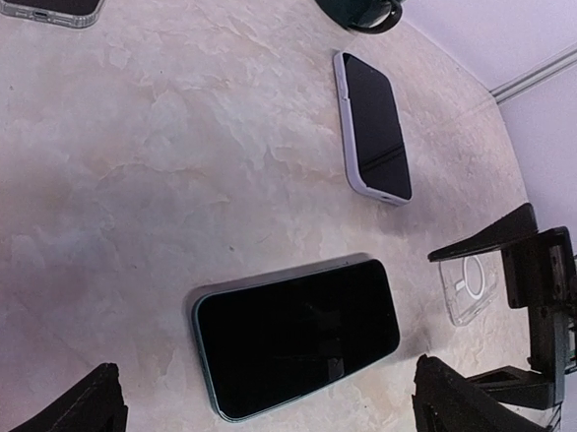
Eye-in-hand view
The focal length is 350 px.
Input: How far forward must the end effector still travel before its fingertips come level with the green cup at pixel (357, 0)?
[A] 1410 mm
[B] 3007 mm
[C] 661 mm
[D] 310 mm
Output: D
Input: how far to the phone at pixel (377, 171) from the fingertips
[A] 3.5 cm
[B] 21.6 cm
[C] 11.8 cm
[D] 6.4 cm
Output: B
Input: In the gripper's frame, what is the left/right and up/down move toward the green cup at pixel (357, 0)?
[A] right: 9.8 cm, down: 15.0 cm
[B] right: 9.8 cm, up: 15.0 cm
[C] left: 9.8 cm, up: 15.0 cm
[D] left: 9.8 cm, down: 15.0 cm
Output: B
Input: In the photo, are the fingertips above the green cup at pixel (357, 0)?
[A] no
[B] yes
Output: A
